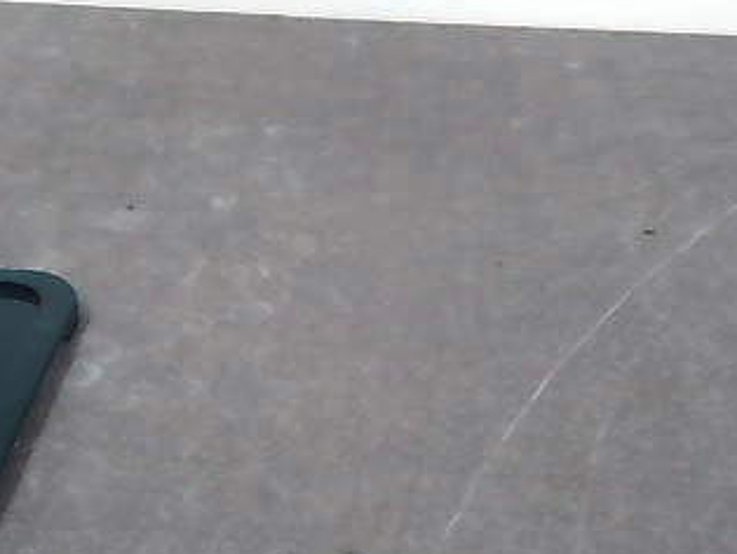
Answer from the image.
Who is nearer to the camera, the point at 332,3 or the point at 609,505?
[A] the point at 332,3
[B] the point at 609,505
B

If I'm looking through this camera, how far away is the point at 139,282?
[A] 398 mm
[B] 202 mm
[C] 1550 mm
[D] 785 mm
A

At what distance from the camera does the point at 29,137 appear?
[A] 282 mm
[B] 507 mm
B

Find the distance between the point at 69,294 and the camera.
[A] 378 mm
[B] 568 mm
A

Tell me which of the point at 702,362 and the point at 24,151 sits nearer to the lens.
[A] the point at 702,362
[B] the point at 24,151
A

